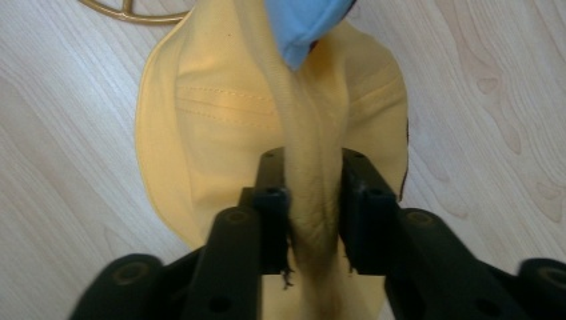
1. closest to cam between the yellow fabric at pixel 202,120 and point 51,306?
the yellow fabric at pixel 202,120
2. closest to cam between point 461,139 and point 309,220?
point 309,220
3. closest to cam between point 268,162 and point 439,100?
point 268,162
